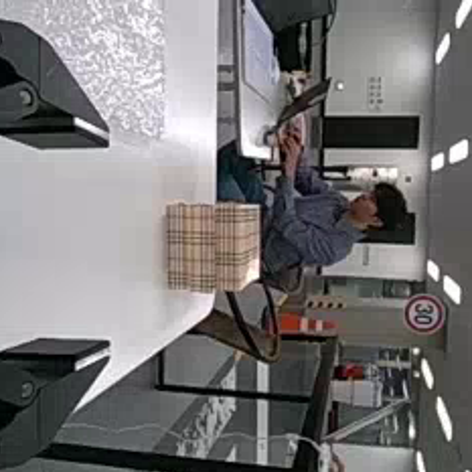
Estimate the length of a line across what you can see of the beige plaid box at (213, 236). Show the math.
True size: about 10.1 cm
Edge pixels: (213, 205), (215, 290)
Apparent size = sqrt((215 - 213)^2 + (290 - 205)^2) = 85 px
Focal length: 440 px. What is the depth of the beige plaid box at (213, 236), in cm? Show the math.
Depth = focal length * true size / apparent size = 440 * 10.1 / 85 = 52.3 cm
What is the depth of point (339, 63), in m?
8.29
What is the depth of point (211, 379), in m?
3.16
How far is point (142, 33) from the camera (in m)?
0.41
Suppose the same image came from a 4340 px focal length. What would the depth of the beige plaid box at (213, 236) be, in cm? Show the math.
Depth = focal length * true size / apparent size = 4340 * 10.1 / 85 = 515.7 cm
